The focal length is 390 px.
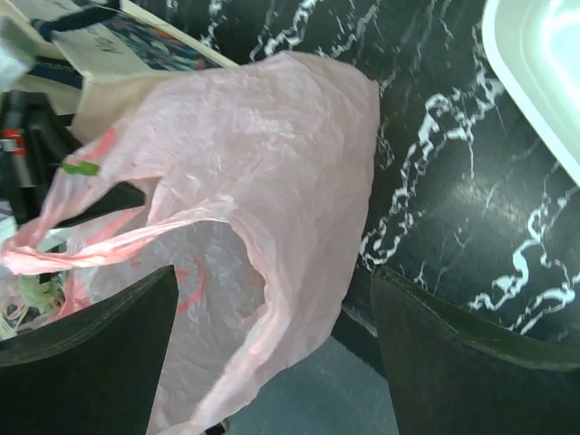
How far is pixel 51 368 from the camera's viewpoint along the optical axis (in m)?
0.06

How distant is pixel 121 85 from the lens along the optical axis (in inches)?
12.82

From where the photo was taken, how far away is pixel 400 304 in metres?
0.11

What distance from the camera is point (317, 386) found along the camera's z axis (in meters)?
0.59

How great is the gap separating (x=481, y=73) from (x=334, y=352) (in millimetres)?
394

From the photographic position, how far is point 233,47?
0.52 meters

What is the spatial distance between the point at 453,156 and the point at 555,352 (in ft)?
1.19

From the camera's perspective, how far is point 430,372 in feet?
0.30

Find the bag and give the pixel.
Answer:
(256, 173)

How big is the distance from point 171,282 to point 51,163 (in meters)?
0.22

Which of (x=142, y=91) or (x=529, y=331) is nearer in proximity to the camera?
(x=142, y=91)

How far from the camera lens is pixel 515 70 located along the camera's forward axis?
12.40 inches

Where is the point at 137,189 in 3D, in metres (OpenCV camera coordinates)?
(-0.134, -0.024, 0.340)

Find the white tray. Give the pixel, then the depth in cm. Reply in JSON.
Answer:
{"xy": [565, 101], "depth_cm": 34.2}

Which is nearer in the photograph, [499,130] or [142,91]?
[142,91]

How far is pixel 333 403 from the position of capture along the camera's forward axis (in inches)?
23.08

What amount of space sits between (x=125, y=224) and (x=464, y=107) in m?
0.34

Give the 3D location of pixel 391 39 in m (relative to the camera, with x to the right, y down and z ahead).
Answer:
(0.105, -0.185, 0.412)

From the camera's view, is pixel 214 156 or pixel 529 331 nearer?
pixel 214 156
